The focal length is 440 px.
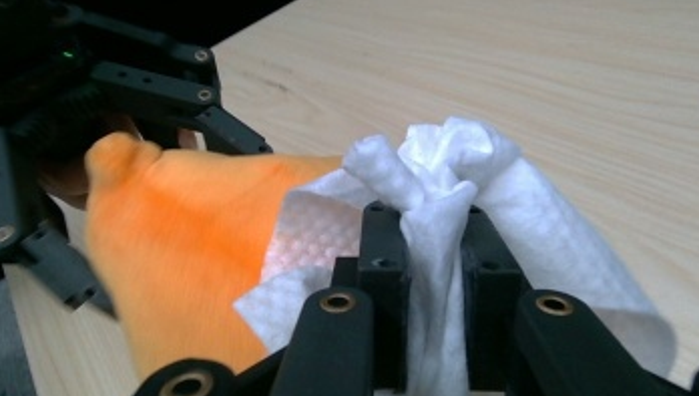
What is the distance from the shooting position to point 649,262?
0.191 meters

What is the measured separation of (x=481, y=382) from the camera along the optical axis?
7.8cm

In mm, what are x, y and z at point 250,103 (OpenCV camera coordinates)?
(-93, -89, 417)

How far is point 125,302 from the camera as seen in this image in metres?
0.128

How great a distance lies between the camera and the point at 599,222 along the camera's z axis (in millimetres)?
214

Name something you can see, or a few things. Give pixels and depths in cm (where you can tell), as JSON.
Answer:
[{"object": "orange fabric", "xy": [171, 232], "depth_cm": 13.0}, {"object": "crumpled white wipe", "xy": [454, 179]}]

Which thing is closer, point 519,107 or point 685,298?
point 685,298

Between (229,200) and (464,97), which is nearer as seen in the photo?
(229,200)

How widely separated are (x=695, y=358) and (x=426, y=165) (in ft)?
0.476

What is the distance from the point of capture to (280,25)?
1.811ft

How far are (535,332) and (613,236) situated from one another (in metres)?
0.179

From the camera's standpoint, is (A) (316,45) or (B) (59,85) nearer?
(B) (59,85)

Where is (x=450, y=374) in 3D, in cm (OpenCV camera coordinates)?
(1.9, 3.3, 8.0)

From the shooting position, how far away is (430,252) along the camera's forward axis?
85 mm

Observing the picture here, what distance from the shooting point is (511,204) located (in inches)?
4.14

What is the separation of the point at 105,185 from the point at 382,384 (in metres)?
0.104

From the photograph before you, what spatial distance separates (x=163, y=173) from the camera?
0.450 ft

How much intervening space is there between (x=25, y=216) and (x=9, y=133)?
3.9cm
